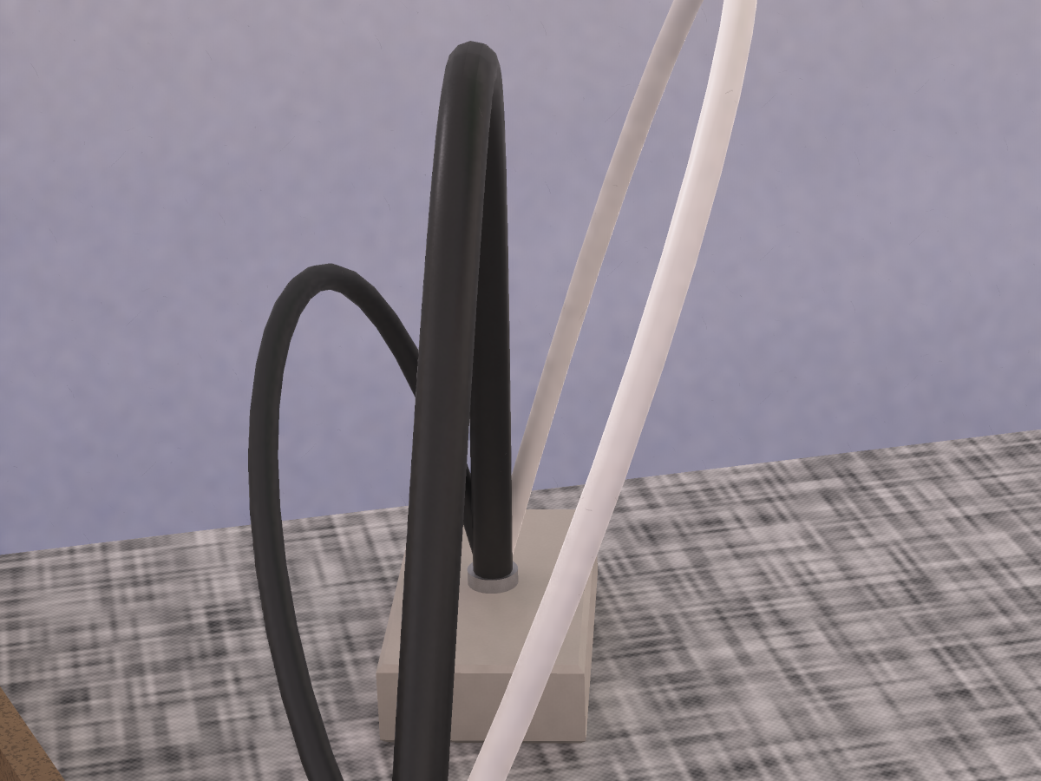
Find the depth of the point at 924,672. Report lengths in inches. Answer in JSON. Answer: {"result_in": 30.9}
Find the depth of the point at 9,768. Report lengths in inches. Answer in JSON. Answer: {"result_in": 23.9}
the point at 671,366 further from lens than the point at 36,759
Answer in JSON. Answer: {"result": true}
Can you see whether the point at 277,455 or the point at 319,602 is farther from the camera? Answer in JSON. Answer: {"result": "point at 319,602"}
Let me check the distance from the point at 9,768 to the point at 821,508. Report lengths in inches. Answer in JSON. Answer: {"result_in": 15.3}
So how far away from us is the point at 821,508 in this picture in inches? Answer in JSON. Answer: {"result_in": 35.6}
